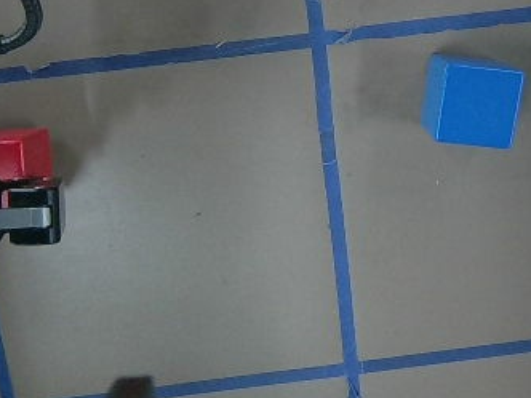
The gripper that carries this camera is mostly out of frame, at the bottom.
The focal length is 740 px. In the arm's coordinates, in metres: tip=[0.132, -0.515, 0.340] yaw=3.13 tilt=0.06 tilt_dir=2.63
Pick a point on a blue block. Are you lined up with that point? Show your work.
Blue block: pixel (472, 96)
Spot straight below the gripper: (315, 136)
Offset right in the image ~ 0.096 m
Offset up in the image ~ 0.030 m
Image right, in the arm's axes = (cos(yaw), sin(yaw)) = (cos(3.13), sin(3.13)) = (-1.000, 0.012)
Image up, in the arm's axes = (-sin(yaw), cos(yaw)) = (-0.012, -1.000)
Move = offset right * image right + offset up * image up = 0.096 * (-1.000, 0.012) + 0.030 * (-0.012, -1.000) = (-0.096, -0.029) m
New position = tip + move = (0.132, -0.515) + (-0.096, -0.029) = (0.036, -0.544) m
Length of the move = sqrt((-0.096)**2 + (-0.029)**2) = 0.100 m
Lined up (within 0.02 m)? 0.100 >= 0.02, so no
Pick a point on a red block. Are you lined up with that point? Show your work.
Red block: pixel (7, 154)
Spot straight below the gripper: (315, 136)
Offset right in the image ~ -0.187 m
Offset up in the image ~ 0.005 m (measured parallel to the ground, though from here the point appears below the landing spot)
Image right, in the arm's axes = (cos(yaw), sin(yaw)) = (cos(3.13), sin(3.13)) = (-1.000, 0.012)
Image up, in the arm's axes = (-sin(yaw), cos(yaw)) = (-0.012, -1.000)
Move = offset right * image right + offset up * image up = -0.187 * (-1.000, 0.012) + 0.005 * (-0.012, -1.000) = (0.187, -0.007) m
New position = tip + move = (0.132, -0.515) + (0.187, -0.007) = (0.319, -0.522) m
Length of the move = sqrt(0.187**2 + (-0.007)**2) = 0.187 m
Lined up (within 0.02 m)? 0.187 >= 0.02, so no
